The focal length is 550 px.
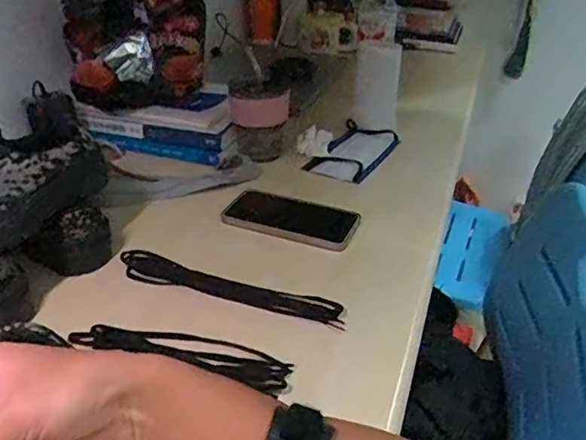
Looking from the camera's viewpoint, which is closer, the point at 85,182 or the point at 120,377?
the point at 120,377

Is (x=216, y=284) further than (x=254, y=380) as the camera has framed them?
Yes

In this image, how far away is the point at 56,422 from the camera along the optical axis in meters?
0.293

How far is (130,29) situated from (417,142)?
54.6 cm

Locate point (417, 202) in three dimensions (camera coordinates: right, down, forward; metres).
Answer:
(0.257, -0.036, 1.142)

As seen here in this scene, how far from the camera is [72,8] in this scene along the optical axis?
0.801 metres

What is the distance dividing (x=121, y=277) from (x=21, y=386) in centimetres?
28.0

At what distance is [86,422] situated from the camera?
302mm

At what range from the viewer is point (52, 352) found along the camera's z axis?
0.326 metres

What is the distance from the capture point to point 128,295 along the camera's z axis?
0.552 metres

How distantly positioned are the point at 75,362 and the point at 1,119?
596 mm

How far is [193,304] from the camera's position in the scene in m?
0.542

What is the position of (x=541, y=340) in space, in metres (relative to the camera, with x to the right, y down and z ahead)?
(0.291, 0.141, 0.650)

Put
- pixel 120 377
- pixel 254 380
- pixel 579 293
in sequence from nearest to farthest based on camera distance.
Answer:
1. pixel 120 377
2. pixel 254 380
3. pixel 579 293

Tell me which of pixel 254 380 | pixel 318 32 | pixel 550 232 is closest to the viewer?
pixel 254 380

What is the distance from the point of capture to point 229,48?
138.8 centimetres

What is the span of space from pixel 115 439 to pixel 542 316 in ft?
1.737

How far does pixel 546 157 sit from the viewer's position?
3.370 ft

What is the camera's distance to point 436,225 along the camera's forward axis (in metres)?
1.169

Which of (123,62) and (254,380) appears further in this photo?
(123,62)

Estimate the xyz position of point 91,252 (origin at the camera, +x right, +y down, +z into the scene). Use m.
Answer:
(-0.211, 0.033, 0.579)

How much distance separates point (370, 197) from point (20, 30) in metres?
0.678

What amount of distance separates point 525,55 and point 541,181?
1.344 ft
